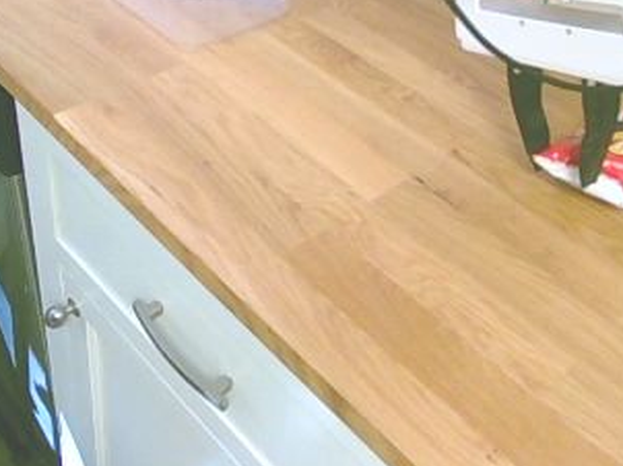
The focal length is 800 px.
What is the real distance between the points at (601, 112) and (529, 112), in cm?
7.3
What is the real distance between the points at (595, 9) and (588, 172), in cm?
13.4
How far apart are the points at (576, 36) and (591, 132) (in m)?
0.08
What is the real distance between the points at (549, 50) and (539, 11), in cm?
3.1
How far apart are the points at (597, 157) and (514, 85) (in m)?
0.09
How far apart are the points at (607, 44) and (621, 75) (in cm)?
2.4
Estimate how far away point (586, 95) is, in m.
0.59
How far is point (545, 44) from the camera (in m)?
0.60
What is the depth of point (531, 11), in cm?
60.9
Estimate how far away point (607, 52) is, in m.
0.56
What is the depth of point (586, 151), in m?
0.61
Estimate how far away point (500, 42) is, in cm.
64.5
